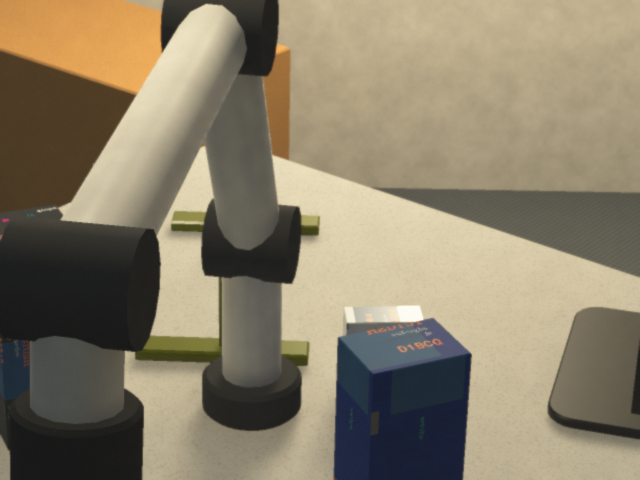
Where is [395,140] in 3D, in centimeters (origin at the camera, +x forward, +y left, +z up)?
(413.3, -19.3, 25.5)

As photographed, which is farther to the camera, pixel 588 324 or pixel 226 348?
pixel 588 324

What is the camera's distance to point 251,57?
1133 millimetres

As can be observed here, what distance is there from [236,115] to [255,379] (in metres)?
0.282

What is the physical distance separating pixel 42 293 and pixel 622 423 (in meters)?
0.706

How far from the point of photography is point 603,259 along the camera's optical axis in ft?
12.583

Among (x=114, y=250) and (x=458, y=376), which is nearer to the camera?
(x=114, y=250)

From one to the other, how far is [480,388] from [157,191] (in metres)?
0.611

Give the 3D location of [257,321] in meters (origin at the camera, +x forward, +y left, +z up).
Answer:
(1.359, 0.053, -0.069)

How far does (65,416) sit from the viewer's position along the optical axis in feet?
2.808

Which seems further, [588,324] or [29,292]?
[588,324]

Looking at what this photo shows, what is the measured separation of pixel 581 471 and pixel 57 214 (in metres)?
0.484

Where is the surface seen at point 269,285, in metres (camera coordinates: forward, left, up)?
(1.349, 0.042, -0.038)

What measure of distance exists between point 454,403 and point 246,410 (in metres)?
0.227

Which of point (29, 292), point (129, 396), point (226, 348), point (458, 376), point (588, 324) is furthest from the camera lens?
point (588, 324)

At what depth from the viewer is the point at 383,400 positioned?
3.904 ft

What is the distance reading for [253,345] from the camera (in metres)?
1.368

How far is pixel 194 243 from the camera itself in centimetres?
171.9

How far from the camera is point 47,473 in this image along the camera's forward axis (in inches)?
33.69

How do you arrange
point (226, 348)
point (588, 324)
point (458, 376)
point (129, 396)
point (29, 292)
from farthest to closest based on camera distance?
point (588, 324) → point (226, 348) → point (458, 376) → point (129, 396) → point (29, 292)

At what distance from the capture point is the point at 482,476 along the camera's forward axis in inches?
52.47

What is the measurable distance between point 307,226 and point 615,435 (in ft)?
1.555

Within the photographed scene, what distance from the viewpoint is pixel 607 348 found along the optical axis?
151.1cm
